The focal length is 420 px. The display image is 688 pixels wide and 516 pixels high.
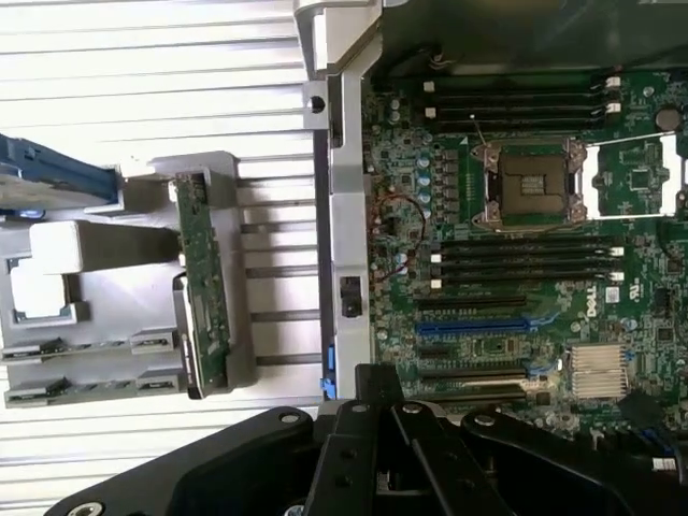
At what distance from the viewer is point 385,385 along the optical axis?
13.7 centimetres

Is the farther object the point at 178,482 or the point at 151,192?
the point at 151,192

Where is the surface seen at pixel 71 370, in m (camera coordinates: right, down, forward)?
(-0.241, 0.095, 0.371)

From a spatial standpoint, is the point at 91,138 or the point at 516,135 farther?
the point at 91,138

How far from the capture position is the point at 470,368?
362mm

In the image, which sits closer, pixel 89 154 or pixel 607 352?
pixel 607 352

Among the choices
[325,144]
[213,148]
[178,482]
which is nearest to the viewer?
[178,482]

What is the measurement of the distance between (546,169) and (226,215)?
27.6 cm

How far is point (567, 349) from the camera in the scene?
0.360m

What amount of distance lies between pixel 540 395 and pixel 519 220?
0.497ft

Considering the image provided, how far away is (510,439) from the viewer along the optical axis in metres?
0.096

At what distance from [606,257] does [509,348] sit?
112mm

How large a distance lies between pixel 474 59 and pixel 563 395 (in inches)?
11.44

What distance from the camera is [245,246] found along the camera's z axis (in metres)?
0.377

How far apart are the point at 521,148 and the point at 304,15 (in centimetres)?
22.3

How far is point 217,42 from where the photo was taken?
369 mm

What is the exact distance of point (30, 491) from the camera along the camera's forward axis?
15.17 inches

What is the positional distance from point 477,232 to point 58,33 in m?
0.408

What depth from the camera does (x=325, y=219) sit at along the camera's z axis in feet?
1.166

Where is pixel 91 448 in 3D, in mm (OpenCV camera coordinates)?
(-230, 170, 383)

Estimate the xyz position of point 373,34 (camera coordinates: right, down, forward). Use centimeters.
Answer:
(1.5, -11.6, 21.3)

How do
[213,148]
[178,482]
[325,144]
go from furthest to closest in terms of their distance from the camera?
[213,148]
[325,144]
[178,482]

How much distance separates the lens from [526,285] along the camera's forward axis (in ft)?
1.175
